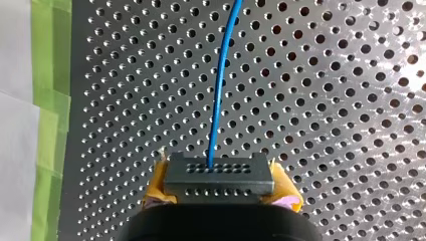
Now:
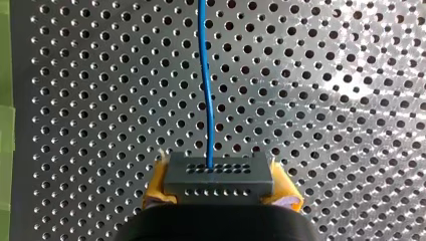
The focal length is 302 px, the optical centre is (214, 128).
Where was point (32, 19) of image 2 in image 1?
[89, 20]
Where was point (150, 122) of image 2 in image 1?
[183, 129]
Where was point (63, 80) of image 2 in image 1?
[112, 80]
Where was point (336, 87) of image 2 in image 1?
[374, 128]
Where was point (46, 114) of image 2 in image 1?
[96, 107]
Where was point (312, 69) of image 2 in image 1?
[352, 106]
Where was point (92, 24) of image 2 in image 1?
[141, 32]
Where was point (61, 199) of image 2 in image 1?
[102, 179]
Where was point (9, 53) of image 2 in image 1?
[68, 48]
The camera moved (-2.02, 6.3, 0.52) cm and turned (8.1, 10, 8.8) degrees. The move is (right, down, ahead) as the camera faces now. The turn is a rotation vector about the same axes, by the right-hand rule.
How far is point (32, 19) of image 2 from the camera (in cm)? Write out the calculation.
Match in image 1: (89, 20)
Lens distortion: small
Without the rotation = (89, 20) rotated by (-8.1, -10, -8.8) degrees = (15, 83)
Shift in y = 83 - 19 = 64 px
Pixels from centre = 83 - 128 = -45 px
Depth = (focal length · move down - pixels from centre · move ahead) / shift = (302 · 6.3 - (-45) · 0.52) / 64 = (1902.6 - (-23.4)) / 64 = 1926 / 64 = 30.1 cm
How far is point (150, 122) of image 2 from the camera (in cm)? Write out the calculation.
Match in image 1: (183, 129)
Lens distortion: small
Without the rotation = (183, 129) rotated by (-8.1, -10, -8.8) degrees = (132, 182)
Shift in y = 182 - 122 = 60 px
Pixels from centre = 182 - 128 = 54 px
Depth = (focal length · move down - pixels from centre · move ahead) / shift = (302 · 6.3 - 54 · 0.52) / 60 = (1902.6 - 28.08) / 60 = 1874.52 / 60 = 31.2 cm
